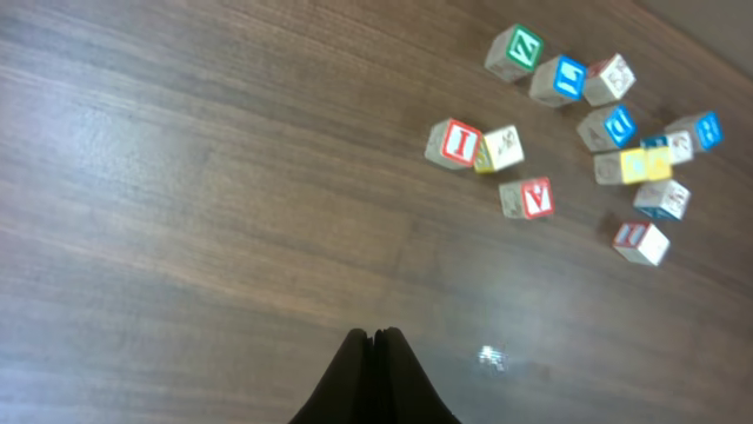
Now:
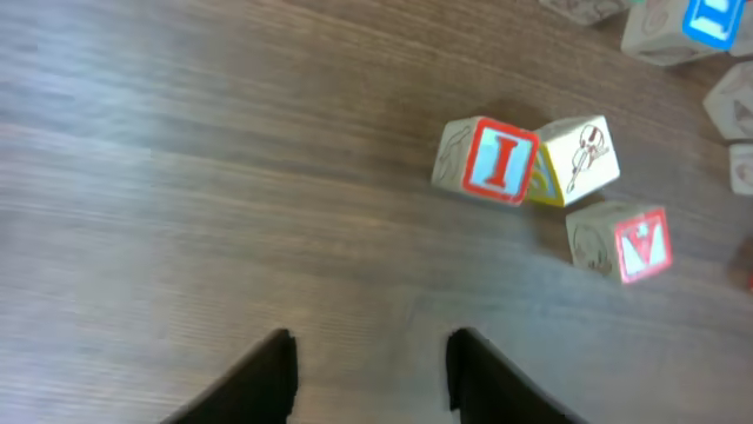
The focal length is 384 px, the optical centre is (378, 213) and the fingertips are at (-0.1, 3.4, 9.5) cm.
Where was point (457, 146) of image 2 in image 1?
[439, 135]
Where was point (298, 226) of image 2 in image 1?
[351, 172]
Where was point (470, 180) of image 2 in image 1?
[445, 150]
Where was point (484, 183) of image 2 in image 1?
[452, 152]
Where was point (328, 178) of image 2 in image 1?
[370, 148]
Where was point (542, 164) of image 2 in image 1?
[483, 148]
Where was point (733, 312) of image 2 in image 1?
[601, 257]
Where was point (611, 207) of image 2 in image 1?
[522, 180]
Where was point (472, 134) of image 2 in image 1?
[447, 127]
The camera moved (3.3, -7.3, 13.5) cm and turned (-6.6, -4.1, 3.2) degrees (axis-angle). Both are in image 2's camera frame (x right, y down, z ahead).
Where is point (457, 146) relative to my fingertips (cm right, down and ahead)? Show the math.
Match in image 1: (439, 135)
Lens distortion: small
With the camera's turn undone = (439, 135) rotated by (6.6, 4.1, -3.2) degrees = (464, 82)
Disparity in y = 82 - 146 = -64 px
Pixels from centre = 82 - 213 = -131 px
Depth = (focal length * move down - pixels from centre * move ahead) / disparity = (384 * (-7.3) - (-131) * 13.5) / (-64) = (-2803.2 - (-1768.5)) / (-64) = -1034.7 / (-64) = 16.2 cm
Right of the camera = (x - centre x) * depth / focal length = (457 - 378) * 16.2 / 384 = 3.3 cm
Down from the camera = (y - centre y) * depth / focal length = (146 - 213) * 16.2 / 384 = -2.8 cm
From the fingertips = (right, down, depth) - fingertips = (3.3, -2.8, 16.2) - (-0.1, 3.4, 9.5) = (3.4, -6.2, 6.7) cm
Between the fingers? no
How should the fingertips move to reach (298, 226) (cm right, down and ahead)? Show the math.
Match in image 1: (351, 172)
Lens distortion: small
With the camera's turn undone = (351, 172) rotated by (6.6, 4.1, -3.2) degrees = (375, 128)
Disparity in y = 128 - 226 = -98 px
Pixels from centre = 128 - 213 = -85 px
Depth = (focal length * move down - pixels from centre * move ahead) / disparity = (384 * (-7.3) - (-85) * 13.5) / (-98) = (-2803.2 - (-1147.5)) / (-98) = -1655.7 / (-98) = 16.9 cm
Right of the camera = (x - centre x) * depth / focal length = (298 - 378) * 16.9 / 384 = -3.5 cm
Down from the camera = (y - centre y) * depth / focal length = (226 - 213) * 16.9 / 384 = 0.6 cm
From the fingertips = (right, down, depth) - fingertips = (-3.5, 0.6, 16.9) - (-0.1, 3.4, 9.5) = (-3.4, -2.8, 7.4) cm
Between the fingers? no
